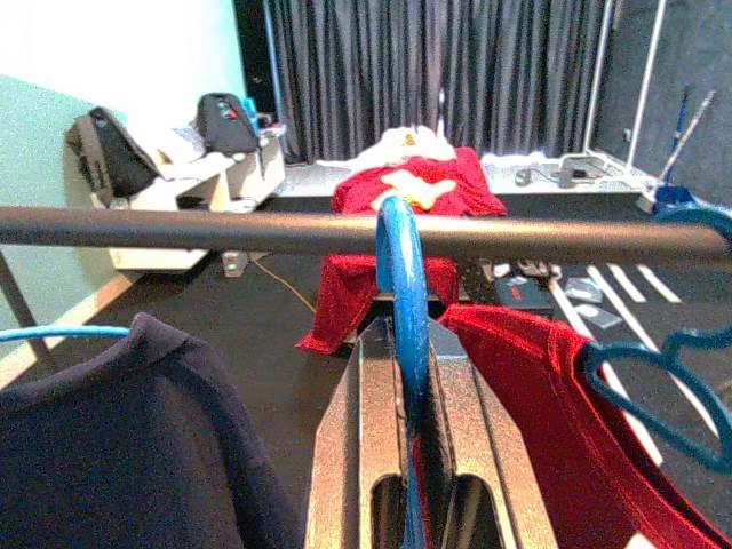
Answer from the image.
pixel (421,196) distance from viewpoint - 1413 mm.
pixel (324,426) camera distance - 73 mm.
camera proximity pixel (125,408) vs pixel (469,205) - Pixel (125,408).
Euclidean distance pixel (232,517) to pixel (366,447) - 363 mm.
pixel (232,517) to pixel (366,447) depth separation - 300 mm.
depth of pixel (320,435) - 71 mm.
